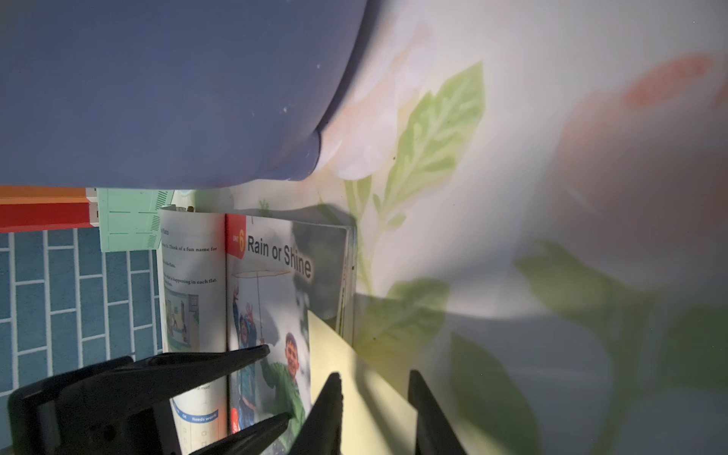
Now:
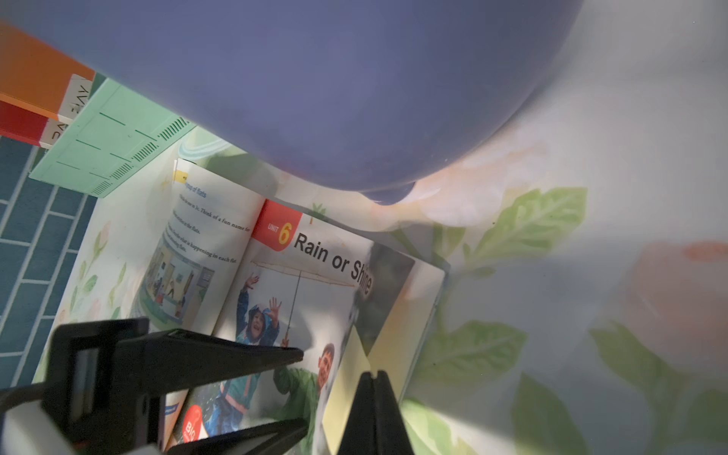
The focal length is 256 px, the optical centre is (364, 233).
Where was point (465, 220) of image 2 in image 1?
[370, 166]
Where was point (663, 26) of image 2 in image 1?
out of view
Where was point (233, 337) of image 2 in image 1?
[237, 345]
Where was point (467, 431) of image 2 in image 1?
hidden
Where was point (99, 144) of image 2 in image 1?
[126, 208]
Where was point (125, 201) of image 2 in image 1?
hidden
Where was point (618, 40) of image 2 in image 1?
out of view
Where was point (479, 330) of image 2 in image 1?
[404, 291]
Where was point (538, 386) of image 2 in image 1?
[471, 344]
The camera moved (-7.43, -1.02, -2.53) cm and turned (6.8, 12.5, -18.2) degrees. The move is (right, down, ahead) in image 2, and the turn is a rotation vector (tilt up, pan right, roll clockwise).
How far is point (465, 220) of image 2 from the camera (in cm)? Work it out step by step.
Same point in image 1: (370, 166)
Lens distortion: small
Without the rotation = (370, 166) rotated by (-6.8, -12.5, 18.2) degrees = (331, 193)
Shift in x = 331 - 465 = -134 px
Pixels from centre = 331 - 364 = -33 px
Depth = (focal length × move right - pixels from centre × move ahead) / shift = (256 × (-7.43) - (-33) × (-2.53)) / (-134) = (-1902.08 - 83.49) / (-134) = -1985.57 / (-134) = 14.8 cm
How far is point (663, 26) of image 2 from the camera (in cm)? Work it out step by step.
Same point in image 1: out of view, so can't triangulate
Estimated depth ≈ 12.2 cm
